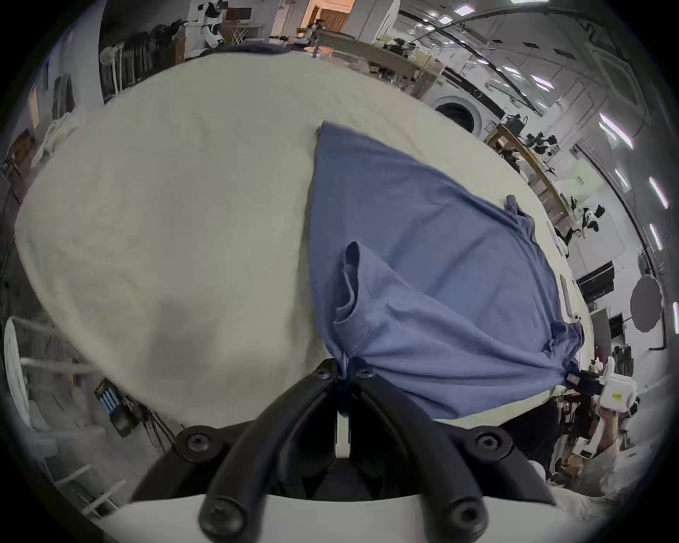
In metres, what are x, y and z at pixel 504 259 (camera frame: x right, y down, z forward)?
(0.258, -0.019, 0.248)

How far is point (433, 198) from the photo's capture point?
236mm

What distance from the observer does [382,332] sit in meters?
0.135

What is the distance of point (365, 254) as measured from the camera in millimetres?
152

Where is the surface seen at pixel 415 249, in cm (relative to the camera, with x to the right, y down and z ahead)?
(7.7, -2.3, 19.4)

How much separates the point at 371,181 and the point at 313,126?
0.136 meters

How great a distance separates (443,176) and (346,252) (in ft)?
0.733

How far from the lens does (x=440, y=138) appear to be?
43.6 centimetres

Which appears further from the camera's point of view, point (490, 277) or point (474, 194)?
point (474, 194)

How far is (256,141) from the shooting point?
0.645 ft

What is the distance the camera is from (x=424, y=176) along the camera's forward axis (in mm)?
242

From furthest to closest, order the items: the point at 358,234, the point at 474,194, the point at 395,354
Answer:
the point at 474,194 > the point at 358,234 > the point at 395,354

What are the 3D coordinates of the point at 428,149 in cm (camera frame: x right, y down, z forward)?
(19.2, -26.5, 35.5)

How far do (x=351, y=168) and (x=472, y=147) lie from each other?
2.336 feet

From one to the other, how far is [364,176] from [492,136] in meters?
1.810

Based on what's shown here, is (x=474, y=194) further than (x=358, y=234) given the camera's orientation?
Yes

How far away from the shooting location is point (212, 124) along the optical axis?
18.6cm

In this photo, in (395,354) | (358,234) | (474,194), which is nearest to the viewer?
(395,354)

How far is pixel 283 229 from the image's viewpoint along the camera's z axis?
0.175 metres

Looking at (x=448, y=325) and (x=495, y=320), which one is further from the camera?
(x=495, y=320)

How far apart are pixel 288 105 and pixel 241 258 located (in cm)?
28.1

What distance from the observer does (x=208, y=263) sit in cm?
14.2

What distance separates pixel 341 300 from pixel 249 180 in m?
0.149
